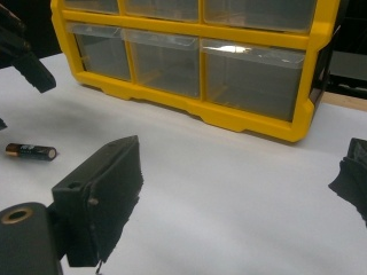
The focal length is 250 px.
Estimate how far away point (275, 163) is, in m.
0.264
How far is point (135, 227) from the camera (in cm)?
19.6
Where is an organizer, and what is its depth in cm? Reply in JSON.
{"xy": [249, 120], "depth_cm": 29.4}
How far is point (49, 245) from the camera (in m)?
0.052
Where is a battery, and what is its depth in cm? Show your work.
Position in the image: (31, 151)
Endpoints: (6, 149), (56, 154)
Size in the image = sqrt((56 - 6)^2 + (154 - 149)^2) = 50 px
Real size ≈ 5.2 cm
Distance from the camera = focal length * real size / size in the image = 250 * 5.2 / 50 = 26.0 cm
